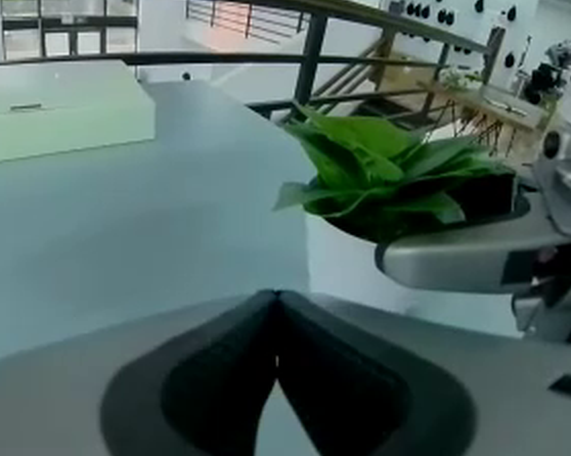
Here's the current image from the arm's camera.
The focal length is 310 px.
**Question:** Camera distance of the box at (x=29, y=117)?
**Answer:** I'd say 0.27m.

**Question:** Camera distance of the surface at (x=150, y=191)?
**Answer:** I'd say 0.31m.

**Question:** Camera distance of the surface at (x=99, y=39)?
**Answer:** I'd say 5.42m.

**Question:** Camera distance of the surface at (x=551, y=97)?
**Answer:** I'd say 3.74m.

**Question:** Camera distance of the surface at (x=23, y=297)?
**Answer:** I'd say 0.19m.

